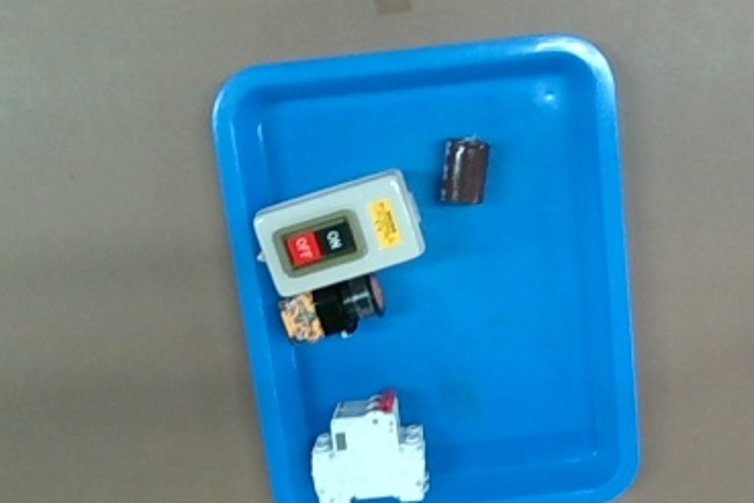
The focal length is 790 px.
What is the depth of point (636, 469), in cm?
56.9
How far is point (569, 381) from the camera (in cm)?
58.5
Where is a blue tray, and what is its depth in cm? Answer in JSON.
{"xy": [503, 336], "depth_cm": 57.7}
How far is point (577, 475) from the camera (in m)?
0.580
